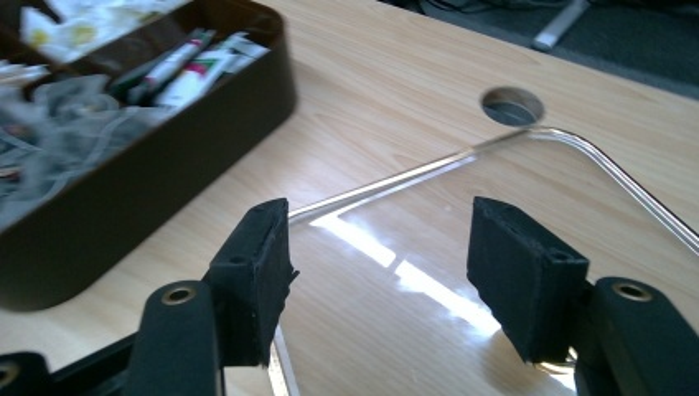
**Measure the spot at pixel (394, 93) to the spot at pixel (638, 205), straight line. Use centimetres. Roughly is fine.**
Best guess: 19 cm.

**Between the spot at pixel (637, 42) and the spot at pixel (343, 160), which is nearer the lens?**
It's the spot at pixel (343, 160).

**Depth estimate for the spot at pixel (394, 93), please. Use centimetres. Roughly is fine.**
Roughly 30 cm from the viewpoint.

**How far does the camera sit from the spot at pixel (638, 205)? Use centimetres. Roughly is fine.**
The depth is 23 cm.

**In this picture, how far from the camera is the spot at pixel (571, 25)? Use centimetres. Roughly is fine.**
149 cm or so.

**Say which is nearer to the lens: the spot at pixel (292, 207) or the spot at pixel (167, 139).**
The spot at pixel (167, 139), by the look of it.

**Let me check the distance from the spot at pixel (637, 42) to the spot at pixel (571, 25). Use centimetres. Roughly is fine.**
About 25 cm apart.

